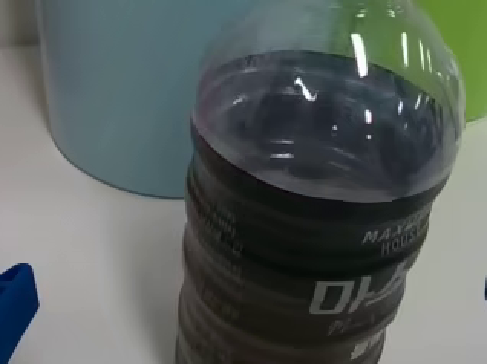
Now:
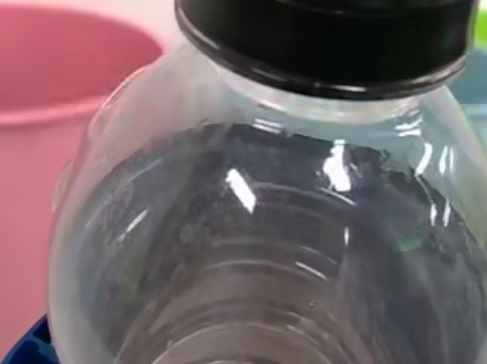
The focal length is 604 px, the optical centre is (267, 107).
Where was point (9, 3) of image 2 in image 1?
out of view
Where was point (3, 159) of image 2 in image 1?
out of view
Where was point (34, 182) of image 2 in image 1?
out of view
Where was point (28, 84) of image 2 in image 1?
out of view
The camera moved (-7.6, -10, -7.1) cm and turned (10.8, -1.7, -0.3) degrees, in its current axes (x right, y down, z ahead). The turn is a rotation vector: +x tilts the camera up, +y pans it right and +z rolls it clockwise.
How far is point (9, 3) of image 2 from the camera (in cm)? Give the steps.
Match in image 1: out of view, so can't triangulate
Depth by eye: about 34.7 cm
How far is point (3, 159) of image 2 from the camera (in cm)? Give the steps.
Match in image 1: out of view, so can't triangulate
Depth by eye: about 22.2 cm
